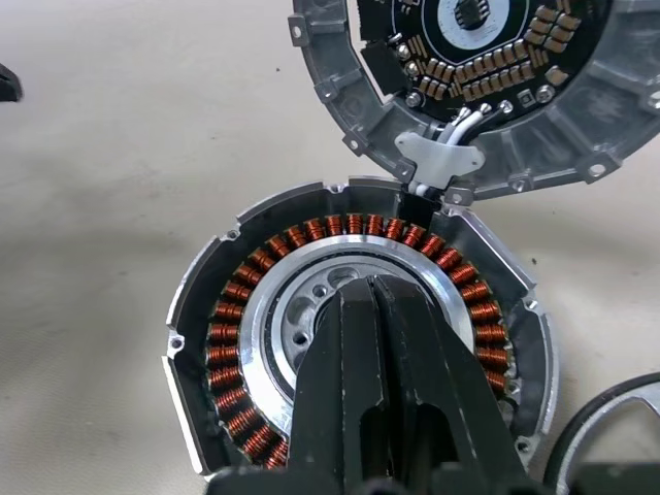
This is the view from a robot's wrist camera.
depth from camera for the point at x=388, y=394 Approx. 62 millimeters.
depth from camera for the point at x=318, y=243 Approx. 112 millimeters.
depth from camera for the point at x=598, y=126 Approx. 85 millimeters.
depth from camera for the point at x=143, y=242 Approx. 152 millimeters.
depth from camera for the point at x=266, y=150 Approx. 169 millimeters.
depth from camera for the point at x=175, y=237 Approx. 151 millimeters.
